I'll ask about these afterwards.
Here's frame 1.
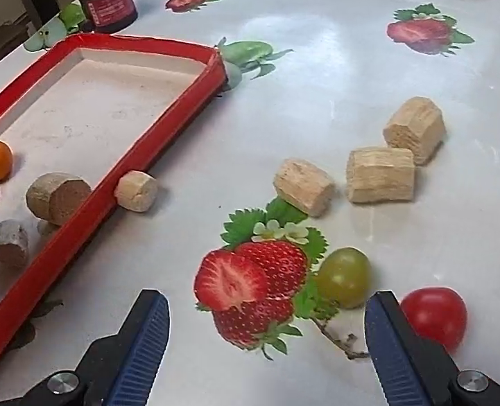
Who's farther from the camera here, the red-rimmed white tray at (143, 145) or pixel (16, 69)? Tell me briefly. Probably pixel (16, 69).
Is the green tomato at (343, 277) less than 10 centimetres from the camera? No
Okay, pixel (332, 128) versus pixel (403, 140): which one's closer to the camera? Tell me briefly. Pretty sure it's pixel (403, 140).
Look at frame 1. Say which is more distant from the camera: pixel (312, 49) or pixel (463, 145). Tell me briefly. I think pixel (312, 49).
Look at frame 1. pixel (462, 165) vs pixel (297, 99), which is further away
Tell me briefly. Pixel (297, 99) lies farther out.
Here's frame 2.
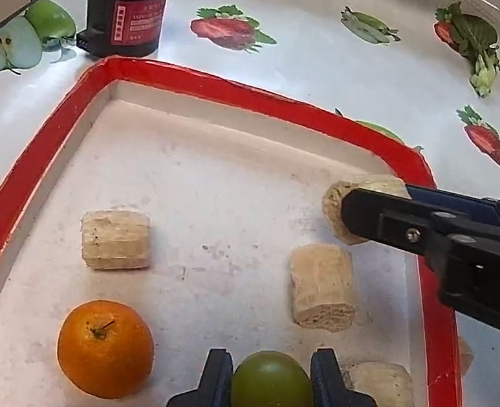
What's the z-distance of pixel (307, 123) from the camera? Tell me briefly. 23.4 centimetres, roughly.
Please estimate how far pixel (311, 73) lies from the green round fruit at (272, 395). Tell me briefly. Somewhere around 27.3 centimetres.
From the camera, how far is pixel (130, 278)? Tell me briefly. It's roughly 16.5 centimetres from the lens.
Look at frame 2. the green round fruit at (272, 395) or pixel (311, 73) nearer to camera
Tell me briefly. It looks like the green round fruit at (272, 395) is nearer.
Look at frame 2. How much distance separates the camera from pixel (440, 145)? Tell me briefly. 30.6 centimetres or so.
